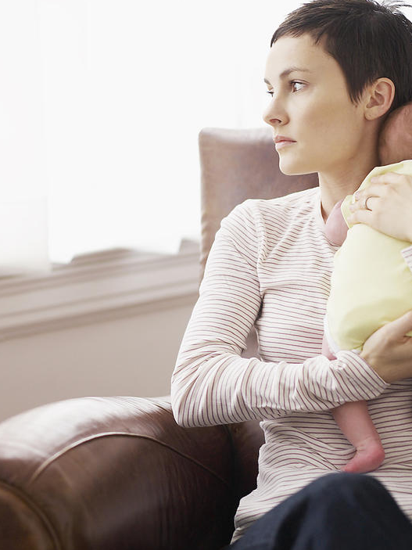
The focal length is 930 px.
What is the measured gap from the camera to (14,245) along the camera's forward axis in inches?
78.4

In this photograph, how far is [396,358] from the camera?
4.08ft

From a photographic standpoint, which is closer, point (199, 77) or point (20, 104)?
point (20, 104)

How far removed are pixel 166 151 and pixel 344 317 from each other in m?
1.06

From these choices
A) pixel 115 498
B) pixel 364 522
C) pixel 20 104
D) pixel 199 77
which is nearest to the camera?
pixel 364 522

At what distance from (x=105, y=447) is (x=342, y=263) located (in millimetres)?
420

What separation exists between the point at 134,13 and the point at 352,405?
1.21 metres

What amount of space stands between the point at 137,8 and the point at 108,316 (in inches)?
28.8

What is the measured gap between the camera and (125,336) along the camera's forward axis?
2.32 meters

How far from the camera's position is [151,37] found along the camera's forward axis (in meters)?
2.19

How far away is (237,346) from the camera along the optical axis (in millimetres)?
1399

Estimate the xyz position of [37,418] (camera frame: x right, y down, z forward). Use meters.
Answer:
(-0.23, 0.20, 1.26)

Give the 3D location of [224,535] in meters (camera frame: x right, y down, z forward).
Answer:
(0.03, 0.41, 1.47)

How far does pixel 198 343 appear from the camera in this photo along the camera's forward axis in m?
1.37

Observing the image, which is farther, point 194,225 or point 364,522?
point 194,225

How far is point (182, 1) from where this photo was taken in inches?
87.6

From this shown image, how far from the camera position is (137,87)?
7.13ft

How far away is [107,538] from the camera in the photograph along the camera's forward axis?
1.15 meters

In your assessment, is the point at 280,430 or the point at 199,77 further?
the point at 199,77

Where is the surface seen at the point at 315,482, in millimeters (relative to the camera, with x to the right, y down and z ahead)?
(126, 238, 1068)

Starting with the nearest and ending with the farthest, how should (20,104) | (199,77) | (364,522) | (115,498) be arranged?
(364,522), (115,498), (20,104), (199,77)

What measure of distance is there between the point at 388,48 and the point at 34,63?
32.1 inches

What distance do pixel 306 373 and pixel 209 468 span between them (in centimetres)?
28
